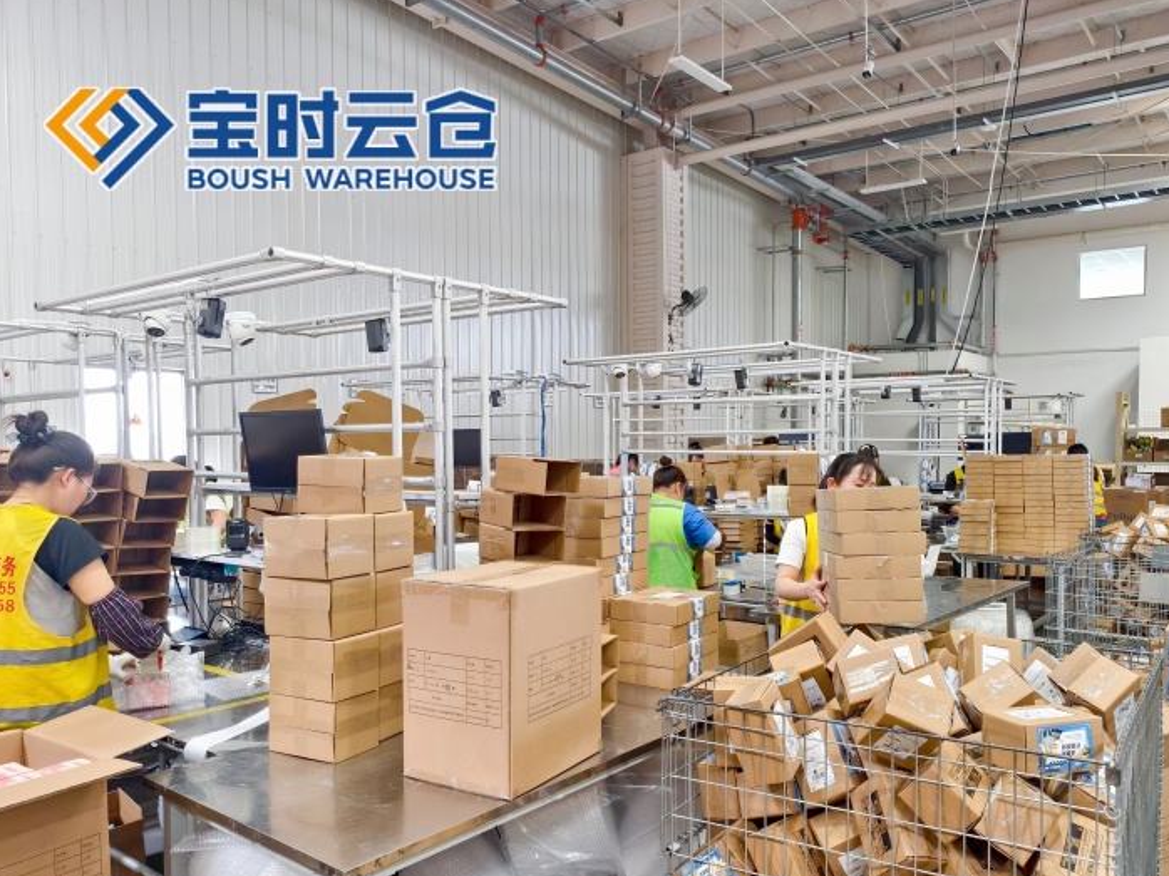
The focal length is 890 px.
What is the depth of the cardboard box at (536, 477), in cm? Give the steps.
Edges: (495, 472), (580, 479)
Real size ≈ 27.2 cm
Size in the image = √((580 − 495)² + (479 − 472)²) = 85 px
Depth = focal length × real size ÷ size in the image = 890 × 27.2 ÷ 85 = 284.8 cm
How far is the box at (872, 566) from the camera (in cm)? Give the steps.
Edges: (822, 566), (922, 567)
Real size ≈ 41.3 cm
Size in the image = √((922 − 822)² + (567 − 566)²) = 100 px
Depth = focal length × real size ÷ size in the image = 890 × 41.3 ÷ 100 = 367.6 cm
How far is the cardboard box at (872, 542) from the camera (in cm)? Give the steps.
Edges: (819, 544), (926, 544)
Real size ≈ 42.1 cm
Size in the image = 926 − 819 = 107 px
Depth = focal length × real size ÷ size in the image = 890 × 42.1 ÷ 107 = 350.2 cm
